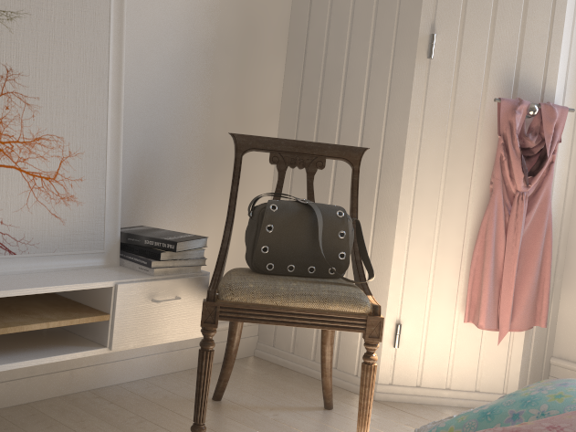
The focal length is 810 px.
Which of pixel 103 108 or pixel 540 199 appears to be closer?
pixel 103 108

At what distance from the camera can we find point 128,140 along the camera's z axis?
8.76 feet

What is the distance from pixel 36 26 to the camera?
2.27m

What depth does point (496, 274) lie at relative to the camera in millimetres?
2834

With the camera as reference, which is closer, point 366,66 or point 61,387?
point 61,387

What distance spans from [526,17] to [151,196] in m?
1.45

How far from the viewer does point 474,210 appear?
2.86 metres

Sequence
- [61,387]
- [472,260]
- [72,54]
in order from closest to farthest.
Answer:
[72,54] < [61,387] < [472,260]

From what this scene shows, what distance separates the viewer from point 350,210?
8.86 feet

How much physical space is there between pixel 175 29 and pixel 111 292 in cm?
97

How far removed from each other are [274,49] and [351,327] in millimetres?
1275

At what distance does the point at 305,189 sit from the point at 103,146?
91cm

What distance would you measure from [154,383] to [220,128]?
3.08 ft

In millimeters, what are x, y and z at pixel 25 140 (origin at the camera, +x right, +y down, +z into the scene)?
(-736, -213, 2265)

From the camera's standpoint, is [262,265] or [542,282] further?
[542,282]

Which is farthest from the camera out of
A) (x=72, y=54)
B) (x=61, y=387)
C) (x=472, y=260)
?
(x=472, y=260)

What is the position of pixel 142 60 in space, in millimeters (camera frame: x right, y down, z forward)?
(-481, -515, 2660)

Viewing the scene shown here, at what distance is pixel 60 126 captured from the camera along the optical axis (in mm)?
2348

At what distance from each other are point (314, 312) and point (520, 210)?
3.05 ft

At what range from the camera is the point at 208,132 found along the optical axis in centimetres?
293

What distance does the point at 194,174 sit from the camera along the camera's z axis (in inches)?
115

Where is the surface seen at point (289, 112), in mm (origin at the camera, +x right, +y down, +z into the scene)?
(7, -408, 3167)

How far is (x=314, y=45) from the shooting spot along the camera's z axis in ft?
10.1
